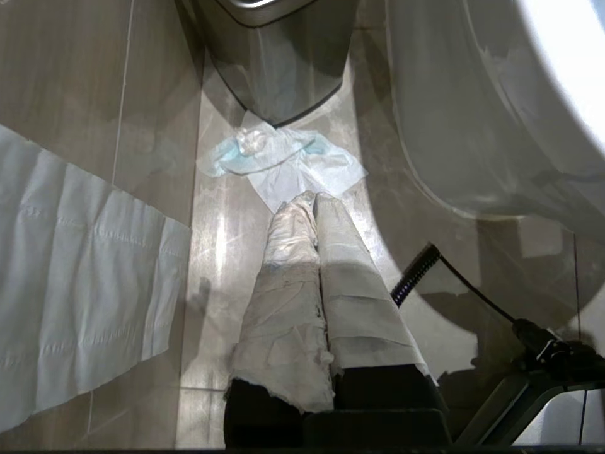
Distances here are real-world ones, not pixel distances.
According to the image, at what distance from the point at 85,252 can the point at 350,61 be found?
2.172ft

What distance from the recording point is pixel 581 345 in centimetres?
54.7

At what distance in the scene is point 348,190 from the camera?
0.69 m

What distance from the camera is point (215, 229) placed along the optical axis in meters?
0.67

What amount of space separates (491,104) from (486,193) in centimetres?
25.2

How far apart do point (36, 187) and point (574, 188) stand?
1.083ft

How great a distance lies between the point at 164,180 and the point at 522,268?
0.57 m

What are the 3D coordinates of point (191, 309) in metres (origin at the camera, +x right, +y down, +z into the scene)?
(-0.179, 0.132, 0.640)

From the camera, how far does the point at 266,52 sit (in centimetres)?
49.0

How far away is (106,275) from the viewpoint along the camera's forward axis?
202 millimetres

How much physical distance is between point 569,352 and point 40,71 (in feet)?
1.94

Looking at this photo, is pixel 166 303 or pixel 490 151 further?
pixel 490 151

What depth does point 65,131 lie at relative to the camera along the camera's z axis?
0.31 metres

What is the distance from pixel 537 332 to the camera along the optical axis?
514mm

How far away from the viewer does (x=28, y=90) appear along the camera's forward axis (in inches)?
10.58

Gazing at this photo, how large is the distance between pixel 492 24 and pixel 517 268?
0.47 m

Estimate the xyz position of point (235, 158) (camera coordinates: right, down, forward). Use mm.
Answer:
(-116, -116, 688)

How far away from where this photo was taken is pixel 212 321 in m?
0.64

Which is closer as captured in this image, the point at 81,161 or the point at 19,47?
the point at 19,47

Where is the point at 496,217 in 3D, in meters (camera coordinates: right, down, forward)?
(0.312, -0.015, 0.682)

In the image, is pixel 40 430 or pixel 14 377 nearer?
pixel 14 377

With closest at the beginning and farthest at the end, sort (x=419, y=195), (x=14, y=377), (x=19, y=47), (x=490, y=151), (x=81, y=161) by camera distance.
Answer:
(x=14, y=377), (x=19, y=47), (x=81, y=161), (x=490, y=151), (x=419, y=195)

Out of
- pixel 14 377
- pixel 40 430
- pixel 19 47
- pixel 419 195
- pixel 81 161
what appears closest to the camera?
pixel 14 377
